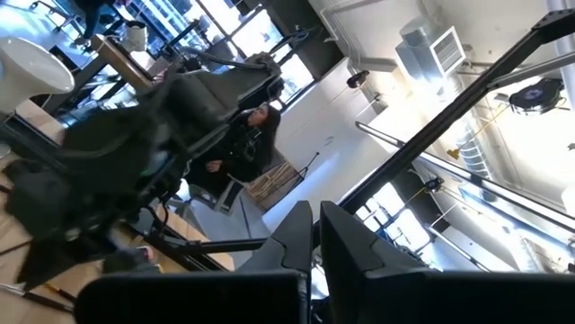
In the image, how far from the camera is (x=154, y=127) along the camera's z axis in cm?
23.8

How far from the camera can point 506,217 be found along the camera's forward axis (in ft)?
12.611

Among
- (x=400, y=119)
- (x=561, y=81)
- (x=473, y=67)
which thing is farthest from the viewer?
(x=400, y=119)

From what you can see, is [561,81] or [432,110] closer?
[561,81]

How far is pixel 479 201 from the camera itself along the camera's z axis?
4194mm

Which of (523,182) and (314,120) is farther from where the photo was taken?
(314,120)

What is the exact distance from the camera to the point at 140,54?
6.291ft

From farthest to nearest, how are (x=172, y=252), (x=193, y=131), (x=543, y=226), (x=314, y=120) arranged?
(x=314, y=120), (x=543, y=226), (x=172, y=252), (x=193, y=131)

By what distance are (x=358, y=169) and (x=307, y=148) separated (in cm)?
100.0

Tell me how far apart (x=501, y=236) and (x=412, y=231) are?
1.320 meters

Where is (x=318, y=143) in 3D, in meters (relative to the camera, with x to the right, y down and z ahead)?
(0.516, -0.379, 5.183)

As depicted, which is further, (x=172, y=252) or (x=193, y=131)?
(x=172, y=252)

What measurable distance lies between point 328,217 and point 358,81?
526.7 cm

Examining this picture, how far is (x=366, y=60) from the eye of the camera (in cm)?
482.6

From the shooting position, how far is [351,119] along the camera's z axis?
17.117ft

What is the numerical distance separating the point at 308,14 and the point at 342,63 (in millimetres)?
992

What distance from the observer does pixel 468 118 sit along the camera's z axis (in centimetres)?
327.7

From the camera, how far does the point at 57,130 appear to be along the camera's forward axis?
62.3 cm

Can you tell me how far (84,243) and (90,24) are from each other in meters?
3.907

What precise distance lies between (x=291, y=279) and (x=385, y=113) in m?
5.268

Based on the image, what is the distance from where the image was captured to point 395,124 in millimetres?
4744

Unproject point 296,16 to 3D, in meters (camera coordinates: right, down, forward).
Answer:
(0.108, -2.422, 4.741)

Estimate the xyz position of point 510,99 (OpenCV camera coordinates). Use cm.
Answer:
(196.0, -57.9, 254.9)
